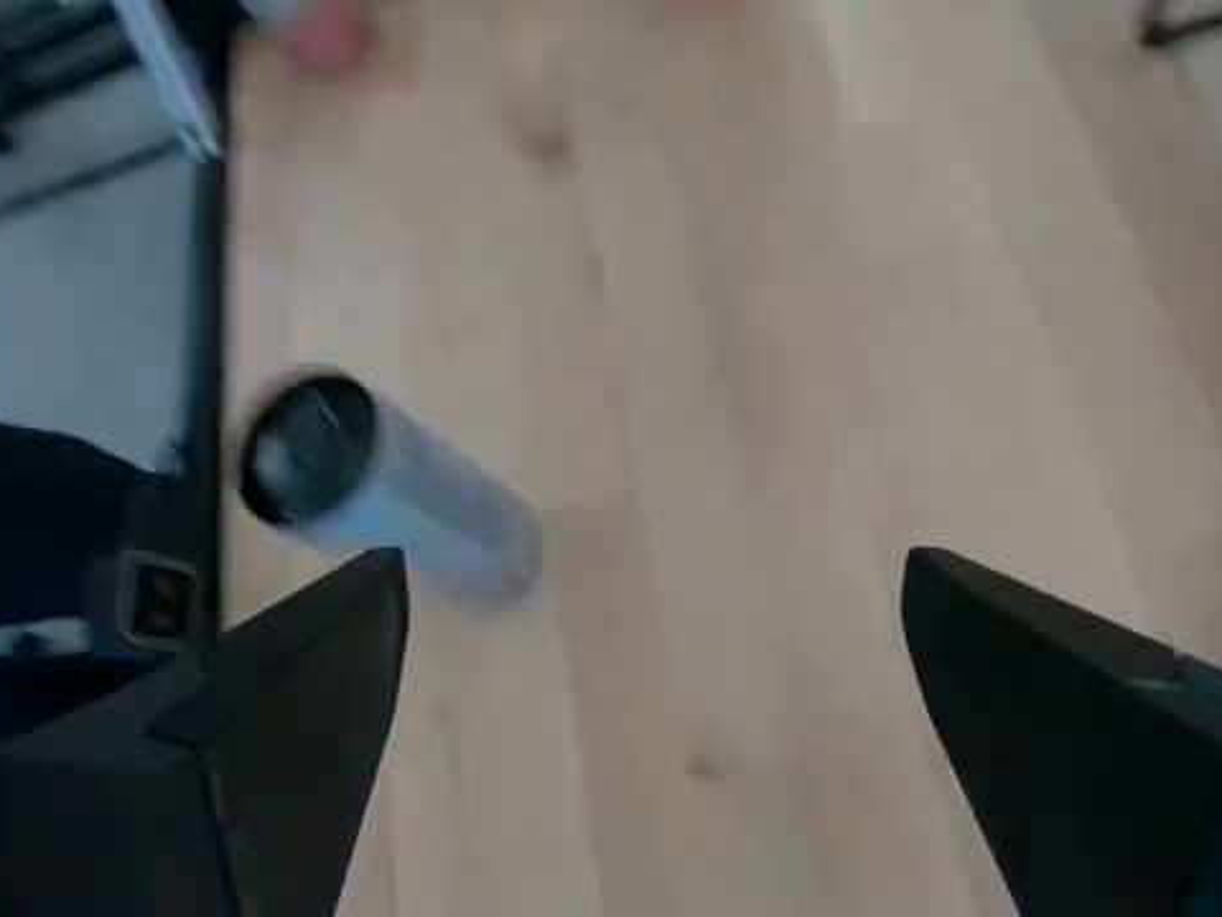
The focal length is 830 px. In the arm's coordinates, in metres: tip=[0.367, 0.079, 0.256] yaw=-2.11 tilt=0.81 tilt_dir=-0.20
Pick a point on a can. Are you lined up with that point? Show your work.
Can: pixel (355, 480)
Going straight down, the gripper lands at: (820, 737)
Gap right in the picture ≈ -0.119 m
Gap up in the picture ≈ 0.069 m
Picture right, in the arm's axes = (cos(yaw), sin(yaw)) = (cos(-2.11), sin(-2.11)) = (-0.513, -0.858)
Picture up, in the arm's axes = (-sin(yaw), cos(yaw)) = (0.858, -0.513)
Move = gap right × picture right + gap up × picture up = -0.119 × (-0.513, -0.858) + 0.069 × (0.858, -0.513) = (0.120, 0.067) m
Target = tip + move = (0.367, 0.079) + (0.120, 0.067) = (0.487, 0.146) m
Length of the move = √(0.120² + 0.067²) = 0.137 m
Lined up (within 0.02 m)? 0.137 ≥ 0.02, so no
